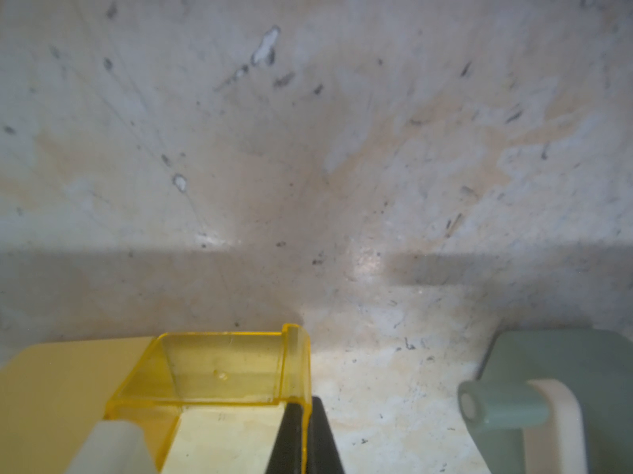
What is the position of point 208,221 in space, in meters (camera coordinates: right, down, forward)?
(-0.035, -0.005, 0.085)

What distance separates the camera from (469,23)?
71mm

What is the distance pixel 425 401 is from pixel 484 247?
0.076 metres

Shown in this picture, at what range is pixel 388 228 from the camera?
0.298ft

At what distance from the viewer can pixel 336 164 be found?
0.082 meters

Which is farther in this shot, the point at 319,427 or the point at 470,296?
the point at 470,296

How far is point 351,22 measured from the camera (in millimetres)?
69

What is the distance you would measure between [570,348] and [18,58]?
0.190 metres

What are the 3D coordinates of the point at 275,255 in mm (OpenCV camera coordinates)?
(-14, 6, 91)

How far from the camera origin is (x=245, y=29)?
67mm

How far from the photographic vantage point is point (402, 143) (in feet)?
0.265

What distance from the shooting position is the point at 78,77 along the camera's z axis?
0.222 ft

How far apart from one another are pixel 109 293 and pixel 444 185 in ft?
0.392

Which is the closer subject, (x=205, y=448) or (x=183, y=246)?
(x=183, y=246)

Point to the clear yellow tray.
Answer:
(218, 369)

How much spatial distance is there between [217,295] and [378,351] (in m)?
0.068

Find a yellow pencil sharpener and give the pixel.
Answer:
[33,394]

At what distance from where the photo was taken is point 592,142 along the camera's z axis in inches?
3.36
